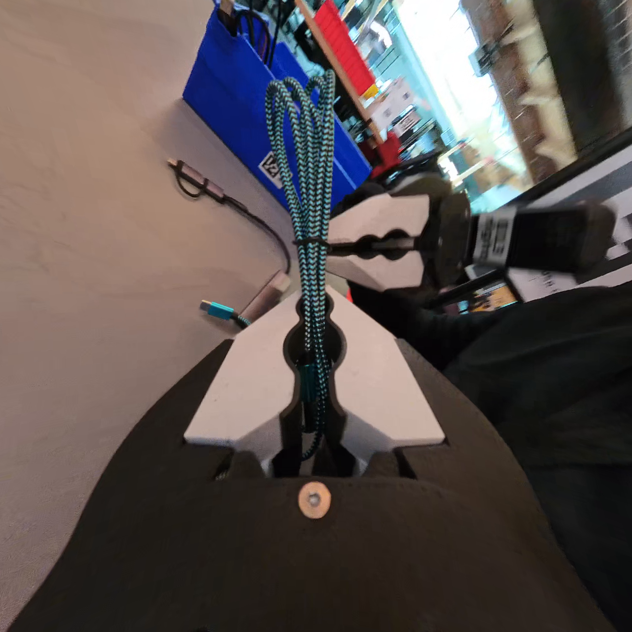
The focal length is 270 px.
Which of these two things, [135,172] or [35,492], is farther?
[135,172]

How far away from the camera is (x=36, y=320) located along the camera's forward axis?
0.464 ft

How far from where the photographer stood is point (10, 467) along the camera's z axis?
115 millimetres

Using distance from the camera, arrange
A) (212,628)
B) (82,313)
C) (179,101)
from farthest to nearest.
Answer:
(179,101) → (82,313) → (212,628)

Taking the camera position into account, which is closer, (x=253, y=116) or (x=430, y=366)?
(x=430, y=366)

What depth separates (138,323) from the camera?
0.179 metres

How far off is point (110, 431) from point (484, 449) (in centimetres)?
17.6

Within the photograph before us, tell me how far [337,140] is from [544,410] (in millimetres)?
515

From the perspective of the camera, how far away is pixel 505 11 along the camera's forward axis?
442.5 cm

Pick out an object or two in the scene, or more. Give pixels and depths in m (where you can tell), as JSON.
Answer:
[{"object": "table", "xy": [85, 239], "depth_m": 0.176}, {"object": "bundled teal-and-black braided cable", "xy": [309, 164]}, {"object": "grey hub", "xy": [270, 297], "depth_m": 0.283}]

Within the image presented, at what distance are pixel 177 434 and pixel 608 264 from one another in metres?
0.673

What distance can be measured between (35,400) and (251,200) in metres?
0.296

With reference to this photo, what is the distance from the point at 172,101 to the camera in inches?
12.26

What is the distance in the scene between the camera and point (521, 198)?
51.4 cm

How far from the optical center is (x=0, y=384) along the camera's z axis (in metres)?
0.123

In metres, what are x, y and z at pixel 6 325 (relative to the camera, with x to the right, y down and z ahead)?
(-0.155, 0.005, 0.132)

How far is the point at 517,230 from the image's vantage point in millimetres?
187

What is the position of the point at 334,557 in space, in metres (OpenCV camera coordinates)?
(0.003, 0.039, 0.043)
